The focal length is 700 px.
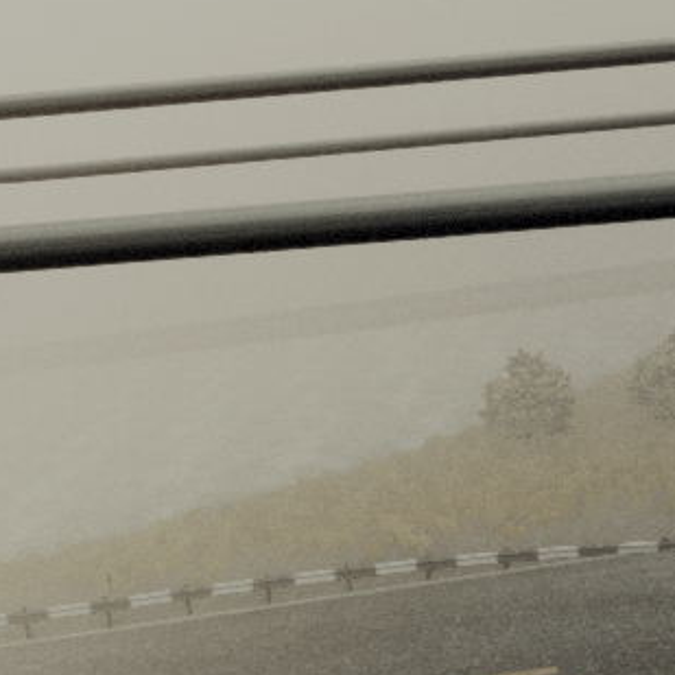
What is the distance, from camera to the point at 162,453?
1178 inches

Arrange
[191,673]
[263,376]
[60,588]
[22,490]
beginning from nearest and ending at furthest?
1. [191,673]
2. [60,588]
3. [22,490]
4. [263,376]

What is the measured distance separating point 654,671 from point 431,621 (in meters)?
4.53

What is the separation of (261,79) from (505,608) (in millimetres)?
16369

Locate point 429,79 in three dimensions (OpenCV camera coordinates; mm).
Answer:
(303, -871, 2314)

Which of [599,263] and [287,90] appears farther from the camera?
[599,263]

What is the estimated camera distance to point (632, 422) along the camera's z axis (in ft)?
83.8

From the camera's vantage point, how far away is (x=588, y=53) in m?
2.30

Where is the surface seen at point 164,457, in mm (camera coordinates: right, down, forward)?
(-7327, 4954, 29411)

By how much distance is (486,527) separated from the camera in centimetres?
2039

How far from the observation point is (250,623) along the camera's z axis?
17010 mm

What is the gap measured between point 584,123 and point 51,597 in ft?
65.6

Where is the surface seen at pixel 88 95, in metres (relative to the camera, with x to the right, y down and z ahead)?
(-0.83, -0.81, 2.25)

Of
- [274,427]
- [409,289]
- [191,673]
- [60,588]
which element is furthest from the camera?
[409,289]

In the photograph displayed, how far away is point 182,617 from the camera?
17.6 m

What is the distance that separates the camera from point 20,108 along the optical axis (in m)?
2.24

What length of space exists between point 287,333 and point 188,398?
10548mm

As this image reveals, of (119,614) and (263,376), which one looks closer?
(119,614)

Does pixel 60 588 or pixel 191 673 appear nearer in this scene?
pixel 191 673
